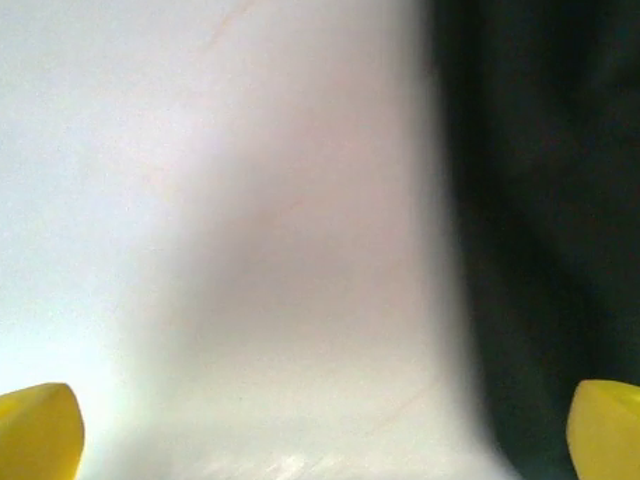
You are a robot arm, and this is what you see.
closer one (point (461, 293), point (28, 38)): Point (28, 38).
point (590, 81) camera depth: 196 millimeters.
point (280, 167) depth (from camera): 199 millimeters.
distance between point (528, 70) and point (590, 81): 26 millimeters.
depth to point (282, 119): 197 millimeters.
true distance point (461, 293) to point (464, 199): 36 millimeters.
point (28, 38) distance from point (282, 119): 90 millimeters.
